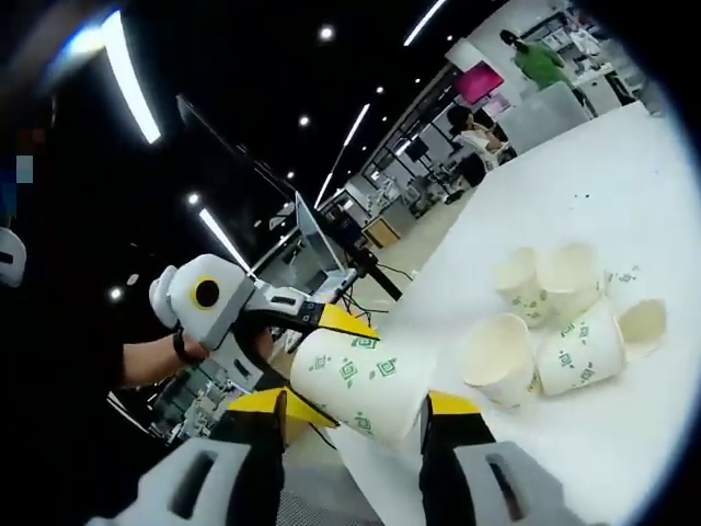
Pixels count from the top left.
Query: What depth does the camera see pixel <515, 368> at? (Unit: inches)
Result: 5.3
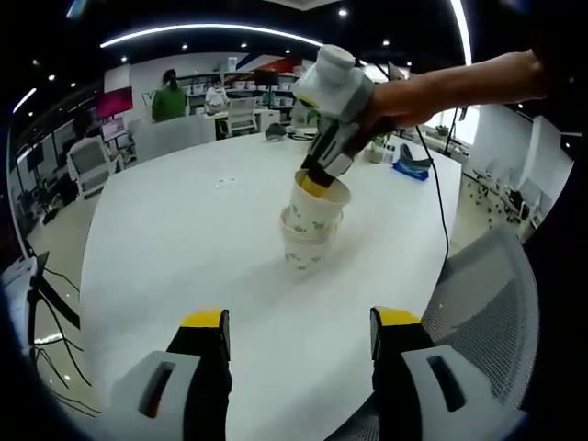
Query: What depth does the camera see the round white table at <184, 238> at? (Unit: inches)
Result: 13.9
